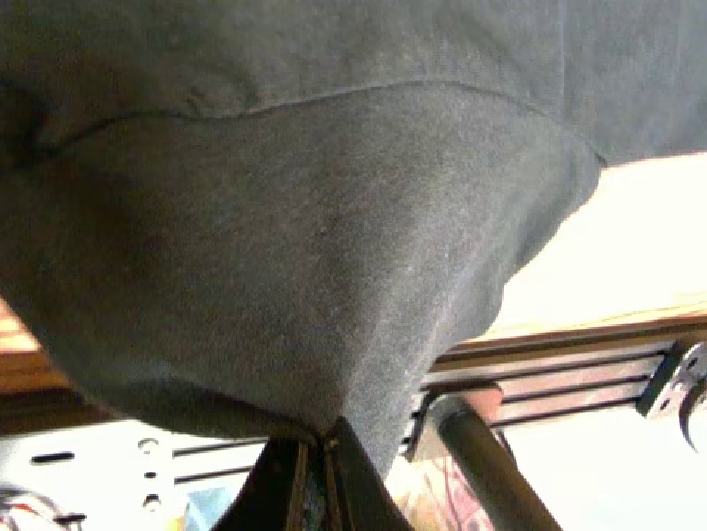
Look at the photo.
the point at (87,195) depth (centimeters):
15.3
the point at (662,239) behind the point at (16,129) (depth) (centimeters):
14.3
the point at (637,73) depth estimate (centimeters):
21.8
dist the point at (11,158) to the point at (637,73) (centimeters):
25.1
the point at (11,158) range from camera (centimeters):
14.7
depth reading for the point at (31,465) (centimeters):
18.0
